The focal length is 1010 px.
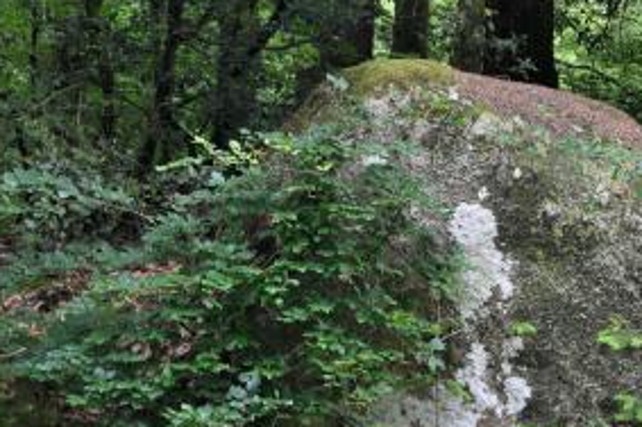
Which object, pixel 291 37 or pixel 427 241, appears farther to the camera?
pixel 291 37

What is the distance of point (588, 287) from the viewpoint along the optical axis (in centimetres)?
611

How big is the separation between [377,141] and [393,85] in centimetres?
66

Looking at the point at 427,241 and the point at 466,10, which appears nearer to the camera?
the point at 427,241

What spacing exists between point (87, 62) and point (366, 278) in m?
4.28

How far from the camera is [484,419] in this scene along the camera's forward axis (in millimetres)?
5906

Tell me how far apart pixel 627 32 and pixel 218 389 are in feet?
26.9

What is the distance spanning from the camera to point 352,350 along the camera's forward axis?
219 inches

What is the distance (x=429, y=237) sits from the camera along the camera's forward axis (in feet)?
19.6

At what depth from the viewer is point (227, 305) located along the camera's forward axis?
5.83 metres

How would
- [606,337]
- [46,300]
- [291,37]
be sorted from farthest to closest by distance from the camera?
[291,37] → [46,300] → [606,337]

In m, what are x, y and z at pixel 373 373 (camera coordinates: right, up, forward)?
(0.30, -0.90, 5.65)

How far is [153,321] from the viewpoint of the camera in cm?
591

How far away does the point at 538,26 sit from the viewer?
10490 mm

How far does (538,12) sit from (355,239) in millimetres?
5676

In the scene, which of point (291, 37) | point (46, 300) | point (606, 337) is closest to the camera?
point (606, 337)

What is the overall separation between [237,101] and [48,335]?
332cm

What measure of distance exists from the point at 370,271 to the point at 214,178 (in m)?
1.03

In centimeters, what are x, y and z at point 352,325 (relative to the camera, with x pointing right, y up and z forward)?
(19, -65, 587)

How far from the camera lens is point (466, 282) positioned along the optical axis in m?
6.08

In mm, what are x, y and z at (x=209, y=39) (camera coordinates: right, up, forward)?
(-951, 1520, 9009)

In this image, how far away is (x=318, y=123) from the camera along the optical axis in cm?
652

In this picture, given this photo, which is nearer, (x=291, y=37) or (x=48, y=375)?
(x=48, y=375)
